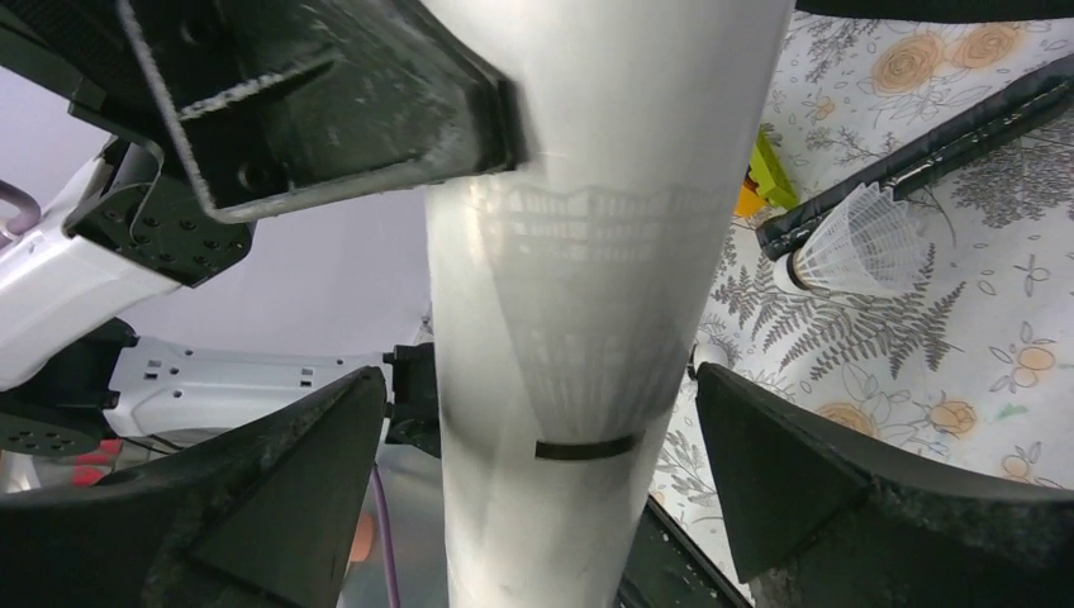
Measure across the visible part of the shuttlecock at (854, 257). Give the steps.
Physical span ≈ 5.2 cm
Endpoints: (822, 223), (889, 295)
Span in pixels = √((889 − 822)² + (295 − 223)²) = 98 px
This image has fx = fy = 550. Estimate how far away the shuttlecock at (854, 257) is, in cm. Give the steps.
Depth = focal length × physical span / span in pixels = 550 × 5.2 / 98 = 29.2 cm
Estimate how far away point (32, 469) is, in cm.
45.4
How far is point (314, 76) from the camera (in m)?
0.10
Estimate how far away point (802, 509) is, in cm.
8.8
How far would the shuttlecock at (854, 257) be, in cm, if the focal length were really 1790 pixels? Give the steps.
Depth = focal length × physical span / span in pixels = 1790 × 5.2 / 98 = 95.0 cm
